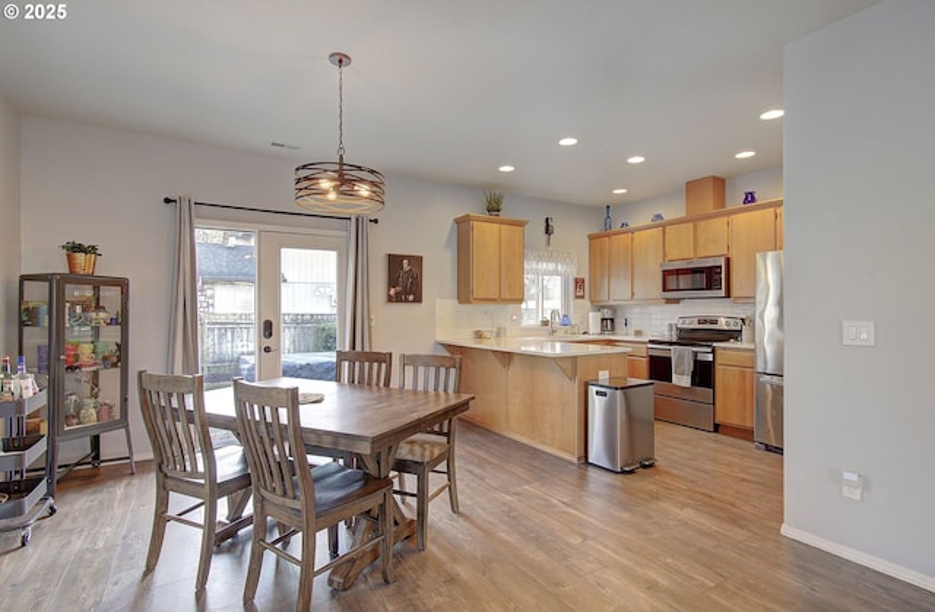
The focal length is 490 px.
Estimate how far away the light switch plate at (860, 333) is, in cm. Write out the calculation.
Endpoints: (841, 333), (875, 333)
True size: about 16.3 cm
Size in pixels = 875 - 841 = 34 px
Distance from the camera = focal length * true size / size in pixels = 490 * 16.3 / 34 = 234.9 cm
